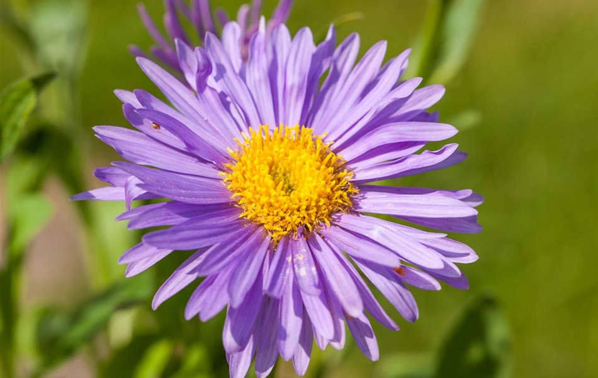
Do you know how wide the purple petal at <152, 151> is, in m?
0.003

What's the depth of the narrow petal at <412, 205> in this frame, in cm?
11.0

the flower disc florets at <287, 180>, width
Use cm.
1.6

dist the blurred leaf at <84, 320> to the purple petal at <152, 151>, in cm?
3.2

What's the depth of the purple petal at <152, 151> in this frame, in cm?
10.7

